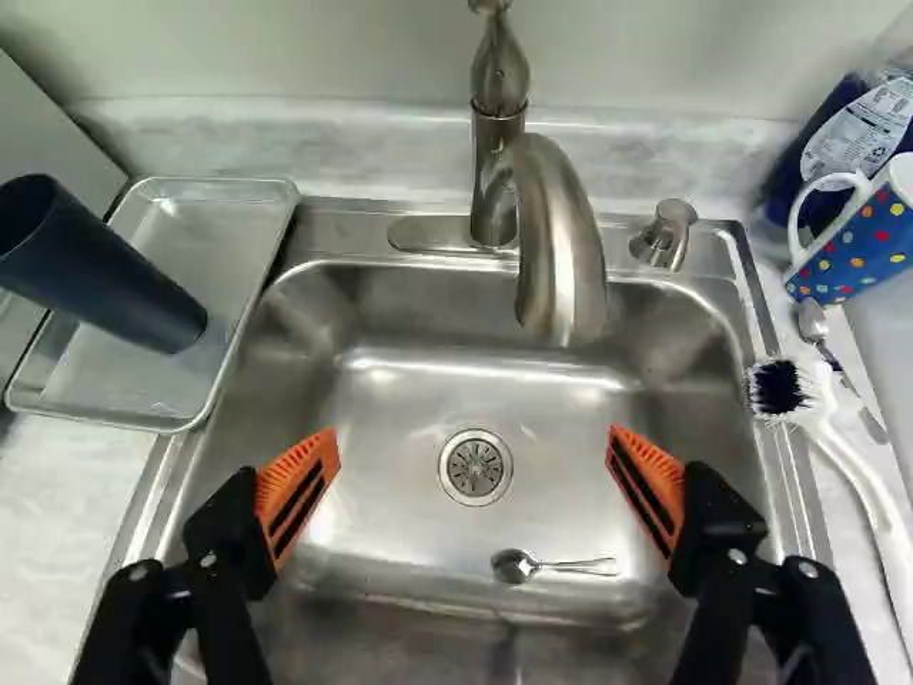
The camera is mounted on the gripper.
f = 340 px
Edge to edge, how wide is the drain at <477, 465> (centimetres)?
About 11.4 centimetres across.
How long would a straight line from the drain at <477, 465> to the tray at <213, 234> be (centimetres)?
Approximately 48.4 centimetres.
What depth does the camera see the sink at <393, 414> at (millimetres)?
I'd estimate 551 millimetres.
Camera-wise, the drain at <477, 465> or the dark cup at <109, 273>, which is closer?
That would be the dark cup.
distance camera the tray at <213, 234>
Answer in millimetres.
I'd estimate 438 millimetres.
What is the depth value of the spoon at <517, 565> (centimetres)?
I'd say 46.7 centimetres.
